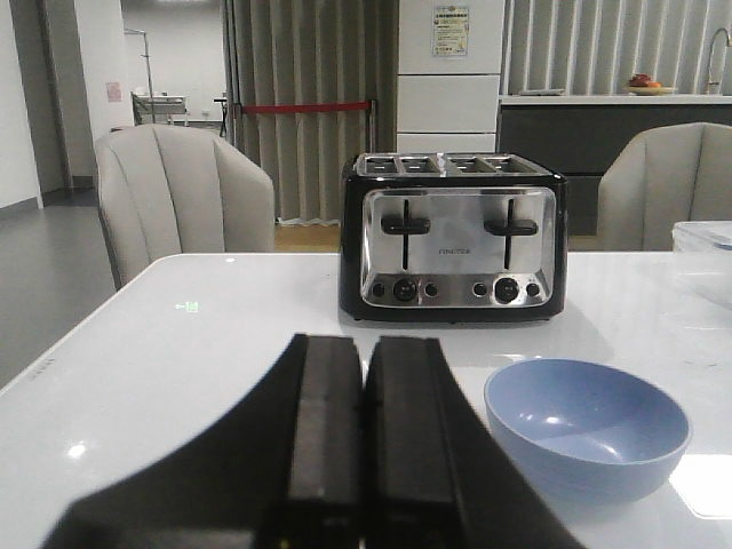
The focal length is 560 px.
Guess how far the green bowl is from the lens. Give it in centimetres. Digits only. Not in the image
